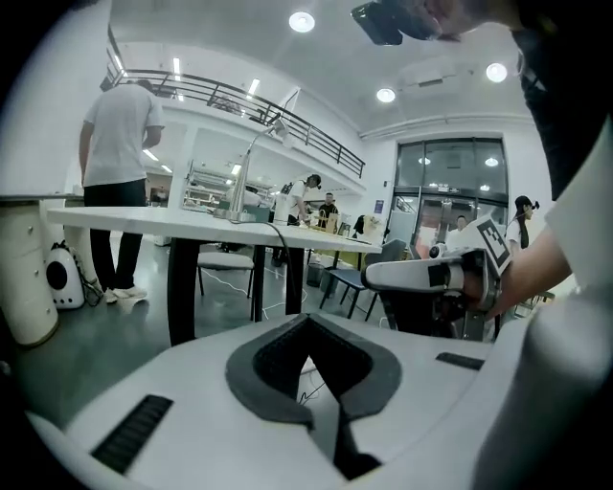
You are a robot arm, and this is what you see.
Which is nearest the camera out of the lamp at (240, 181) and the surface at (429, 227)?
the lamp at (240, 181)
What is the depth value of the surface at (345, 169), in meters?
4.18 meters
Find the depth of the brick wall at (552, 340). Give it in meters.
I can't spot any brick wall.
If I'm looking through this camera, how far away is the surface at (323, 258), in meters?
2.69 meters
